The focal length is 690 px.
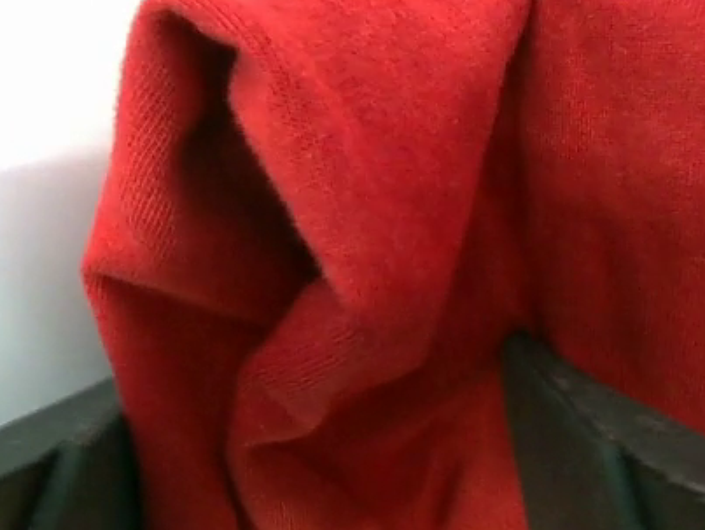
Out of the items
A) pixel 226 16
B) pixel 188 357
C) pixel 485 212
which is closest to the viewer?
pixel 226 16

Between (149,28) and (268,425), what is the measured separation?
5.7 centimetres

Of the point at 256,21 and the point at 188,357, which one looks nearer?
the point at 256,21

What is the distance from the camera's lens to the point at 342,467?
12.0cm

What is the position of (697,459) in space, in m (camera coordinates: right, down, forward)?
(0.039, 0.022, 0.076)

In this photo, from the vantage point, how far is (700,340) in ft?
0.392

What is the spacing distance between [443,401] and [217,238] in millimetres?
57

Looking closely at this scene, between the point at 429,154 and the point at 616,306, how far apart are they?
0.172 ft

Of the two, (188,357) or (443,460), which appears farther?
(443,460)

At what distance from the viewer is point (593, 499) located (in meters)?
0.084

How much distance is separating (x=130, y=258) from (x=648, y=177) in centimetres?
8.6

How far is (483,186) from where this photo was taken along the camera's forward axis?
0.125m

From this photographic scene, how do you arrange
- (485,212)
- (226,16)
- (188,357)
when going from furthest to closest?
(485,212) > (188,357) > (226,16)

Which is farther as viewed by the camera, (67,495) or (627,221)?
(627,221)

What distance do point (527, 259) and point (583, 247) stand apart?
0.011 m

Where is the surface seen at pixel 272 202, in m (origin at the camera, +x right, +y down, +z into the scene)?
(-0.012, -0.009, 0.103)

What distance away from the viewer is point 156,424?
0.102 meters

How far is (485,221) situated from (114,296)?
0.218 ft

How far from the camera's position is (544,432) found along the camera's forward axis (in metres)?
0.110

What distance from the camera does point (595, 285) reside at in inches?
4.97

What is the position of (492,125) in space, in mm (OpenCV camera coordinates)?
(23, -23, 112)

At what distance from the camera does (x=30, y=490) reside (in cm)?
7.5

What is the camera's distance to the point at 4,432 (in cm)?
9.2
